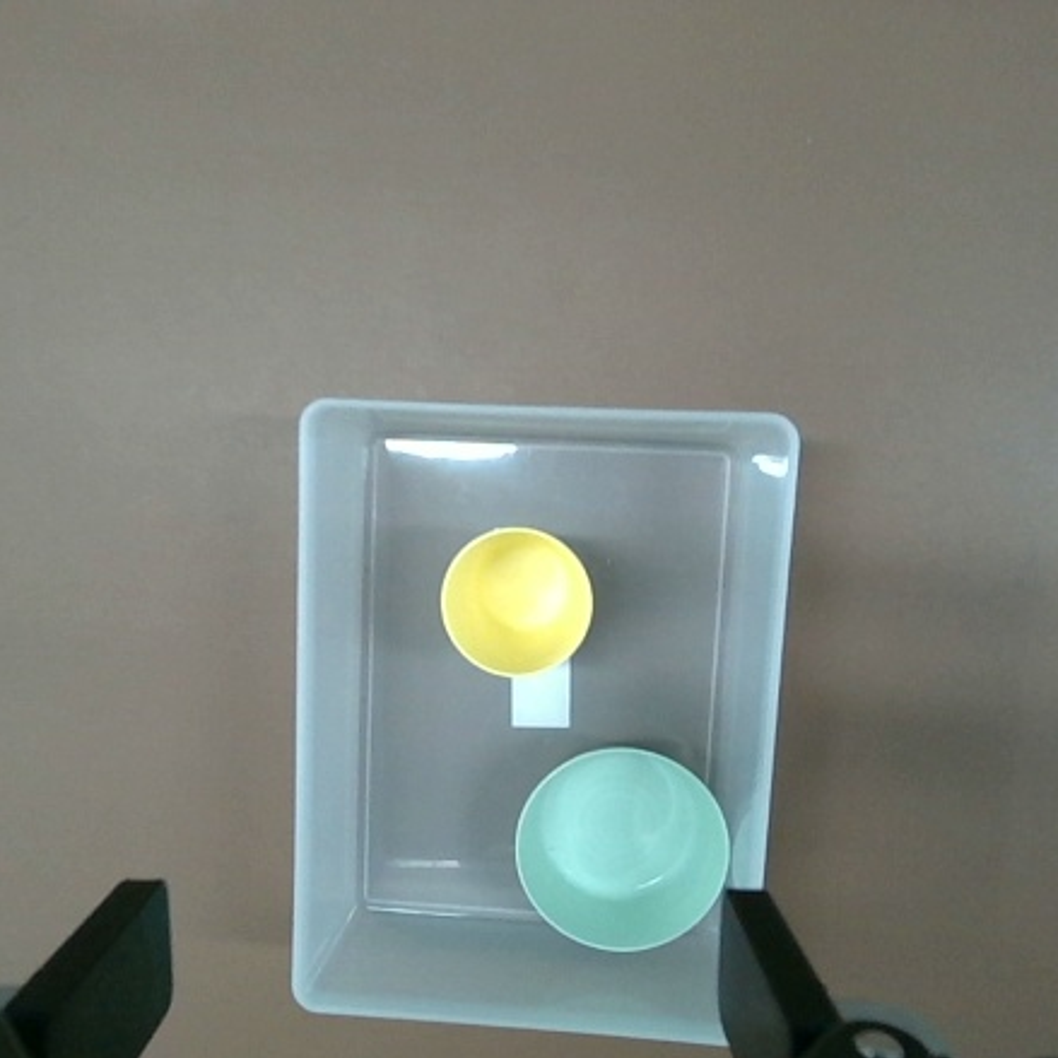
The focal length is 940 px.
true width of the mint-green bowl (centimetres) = 12
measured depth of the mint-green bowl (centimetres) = 57
